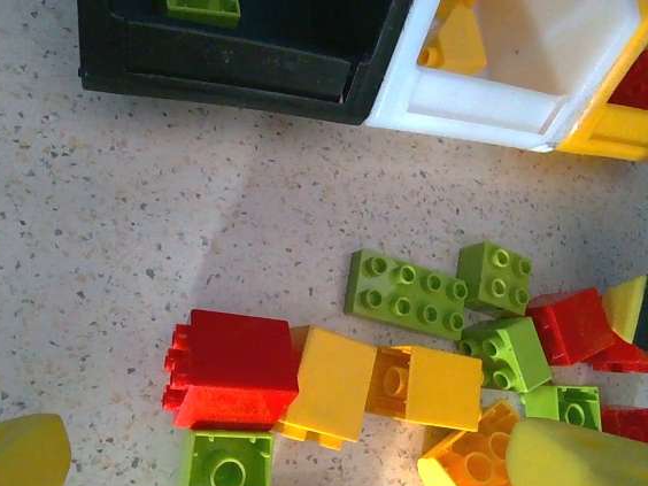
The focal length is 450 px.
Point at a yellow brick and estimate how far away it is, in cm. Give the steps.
Location: (324, 414)
Edges: (314, 440), (335, 334)
Size in the image = sqrt((335 - 314)**2 + (440 - 334)**2) = 108 px
Physical size ~ 4.4 cm
Distance from the camera = focal length * physical size / size in the image = 450 * 4.4 / 108 = 18.3 cm
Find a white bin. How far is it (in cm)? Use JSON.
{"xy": [552, 51], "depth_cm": 23.8}
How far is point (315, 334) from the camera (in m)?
0.17
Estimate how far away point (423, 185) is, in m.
0.25
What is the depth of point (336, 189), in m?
0.23
